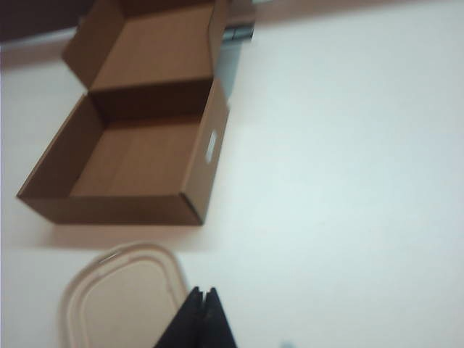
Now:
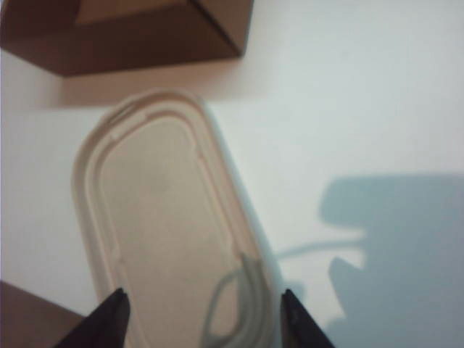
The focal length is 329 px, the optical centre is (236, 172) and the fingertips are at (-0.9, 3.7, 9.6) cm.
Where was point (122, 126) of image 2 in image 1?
[108, 265]
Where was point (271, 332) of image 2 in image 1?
out of view
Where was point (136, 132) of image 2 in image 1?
[119, 270]
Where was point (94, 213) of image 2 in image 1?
[73, 335]
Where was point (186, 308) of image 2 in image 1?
out of view
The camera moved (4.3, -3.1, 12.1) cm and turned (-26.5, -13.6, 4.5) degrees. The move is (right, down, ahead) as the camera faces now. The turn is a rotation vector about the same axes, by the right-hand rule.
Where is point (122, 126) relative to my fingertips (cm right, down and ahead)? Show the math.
Match in image 1: (108, 265)
Lens distortion: small
Corrected for the turn = (108, 265) rotated by (26.5, 13.6, -4.5) degrees = (196, 114)
Parallax in x = 196 − 122 = 74 px
Pixels from centre = 196 − 236 = -40 px
Depth = (focal length × move right − pixels from centre × move ahead) ÷ parallax = (329 × 4.3 − (-40) × 12.1) ÷ 74 = (1414.7 − (-484)) ÷ 74 = 1898.7 ÷ 74 = 25.7 cm
Right of the camera = (x − centre x) × depth ÷ focal length = (122 − 236) × 25.7 ÷ 329 = -8.9 cm
Down from the camera = (y − centre y) × depth ÷ focal length = (126 − 172) × 25.7 ÷ 329 = -3.6 cm
Offset = (right, down, depth) − fingertips = (-8.9, -3.6, 25.7) − (-0.9, 3.7, 9.6) = (-8.0, -7.3, 16.1) cm
If I closed now, would that point be between the fingertips? no
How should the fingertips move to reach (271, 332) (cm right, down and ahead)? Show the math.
Match in image 1: out of view, so can't triangulate
Depth ≈ 16.9 cm
Right of the camera = (x − centre x) × depth ÷ focal length = (271 − 236) × 16.9 ÷ 329 = 1.8 cm
Down from the camera = (y − centre y) × depth ÷ focal length = (332 − 172) × 16.9 ÷ 329 = 8.2 cm
Offset = (right, down, depth) − fingertips = (1.8, 8.2, 16.9) − (-0.9, 3.7, 9.6) = (2.7, 4.5, 7.3) cm
If I closed now, would that point be between the fingertips? no
